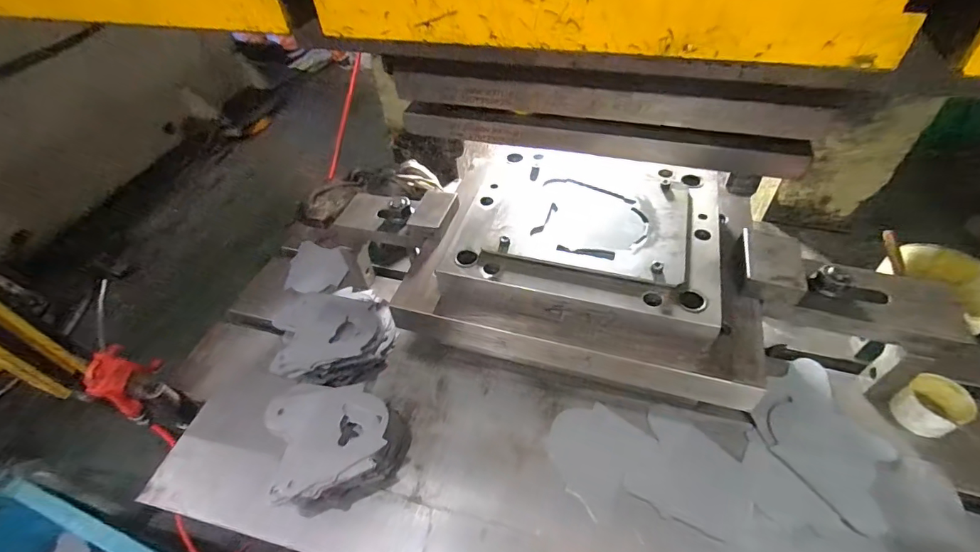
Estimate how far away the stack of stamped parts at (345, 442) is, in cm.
57.2
